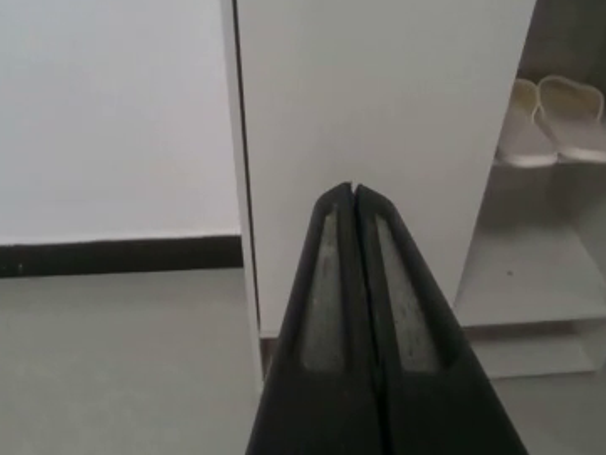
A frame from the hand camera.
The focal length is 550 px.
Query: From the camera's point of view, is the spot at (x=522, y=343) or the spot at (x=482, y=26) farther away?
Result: spot at (x=522, y=343)
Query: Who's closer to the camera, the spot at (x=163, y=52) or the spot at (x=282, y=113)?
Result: spot at (x=282, y=113)
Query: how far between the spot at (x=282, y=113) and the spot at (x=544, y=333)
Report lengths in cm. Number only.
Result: 67.8
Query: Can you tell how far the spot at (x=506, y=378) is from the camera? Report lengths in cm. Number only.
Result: 90.4
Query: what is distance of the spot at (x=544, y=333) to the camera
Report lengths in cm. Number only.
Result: 95.6
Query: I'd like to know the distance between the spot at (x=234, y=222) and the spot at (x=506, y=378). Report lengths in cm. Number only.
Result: 53.2
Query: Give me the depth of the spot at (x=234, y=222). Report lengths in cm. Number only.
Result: 99.3
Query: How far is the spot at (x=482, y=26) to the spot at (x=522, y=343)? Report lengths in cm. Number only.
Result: 62.0
